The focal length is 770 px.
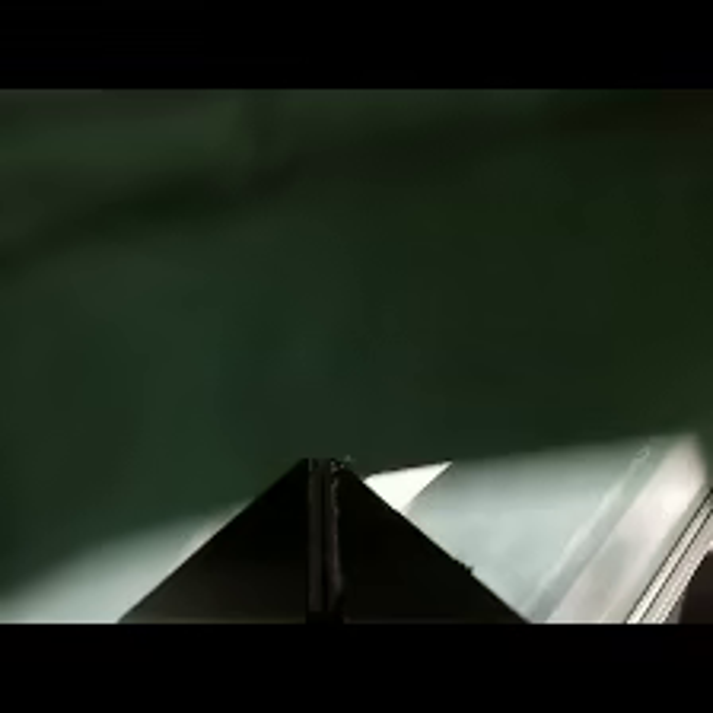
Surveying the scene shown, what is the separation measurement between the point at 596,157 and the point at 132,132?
0.923ft

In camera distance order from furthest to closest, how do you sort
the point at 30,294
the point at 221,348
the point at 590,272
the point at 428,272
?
the point at 590,272 > the point at 428,272 > the point at 221,348 > the point at 30,294

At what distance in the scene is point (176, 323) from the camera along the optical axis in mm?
269

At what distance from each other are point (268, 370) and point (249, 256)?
44 millimetres

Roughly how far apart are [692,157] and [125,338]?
412 mm

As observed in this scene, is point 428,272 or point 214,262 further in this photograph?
point 428,272

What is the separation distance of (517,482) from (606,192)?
0.177m

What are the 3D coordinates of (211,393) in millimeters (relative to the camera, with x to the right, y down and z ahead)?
(-44, 9, 279)

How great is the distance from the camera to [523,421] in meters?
0.397

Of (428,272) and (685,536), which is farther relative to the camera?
(685,536)

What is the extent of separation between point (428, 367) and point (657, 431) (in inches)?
8.38

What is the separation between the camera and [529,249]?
397 mm

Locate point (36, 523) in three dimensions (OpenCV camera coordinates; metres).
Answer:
(-0.093, 0.049, 0.241)

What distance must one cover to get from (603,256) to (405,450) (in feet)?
0.610

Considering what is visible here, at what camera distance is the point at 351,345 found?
32.1cm

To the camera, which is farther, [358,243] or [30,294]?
[358,243]

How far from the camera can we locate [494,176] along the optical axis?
1.239 feet

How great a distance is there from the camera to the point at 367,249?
1.067ft

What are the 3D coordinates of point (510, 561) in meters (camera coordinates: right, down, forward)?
(0.092, 0.099, 0.392)

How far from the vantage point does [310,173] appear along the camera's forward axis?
1.001 ft

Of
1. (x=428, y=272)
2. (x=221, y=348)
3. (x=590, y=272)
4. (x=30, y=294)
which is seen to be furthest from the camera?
(x=590, y=272)

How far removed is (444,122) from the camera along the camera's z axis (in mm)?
354

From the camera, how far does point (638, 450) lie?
0.470 metres
